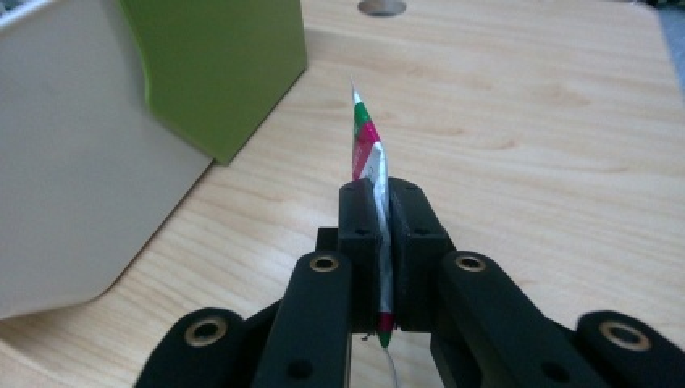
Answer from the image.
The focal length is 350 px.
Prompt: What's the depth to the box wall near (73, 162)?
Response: 5.3 inches

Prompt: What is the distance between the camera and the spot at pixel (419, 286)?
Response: 3.2 inches

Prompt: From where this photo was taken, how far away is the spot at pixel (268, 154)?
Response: 8.9 inches

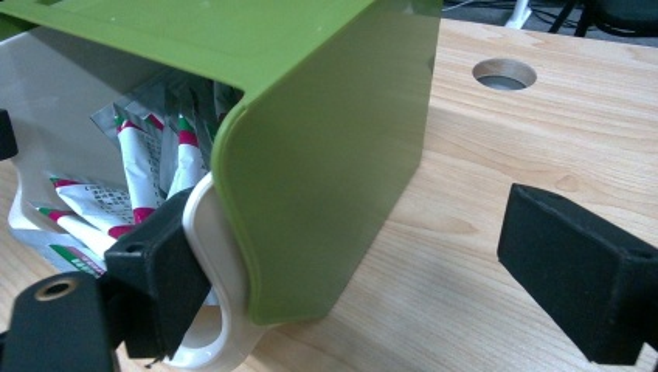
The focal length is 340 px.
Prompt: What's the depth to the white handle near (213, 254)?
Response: 3.0 inches

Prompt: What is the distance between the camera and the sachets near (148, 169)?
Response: 6.1 inches

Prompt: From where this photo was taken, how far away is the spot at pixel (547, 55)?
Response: 11.7 inches

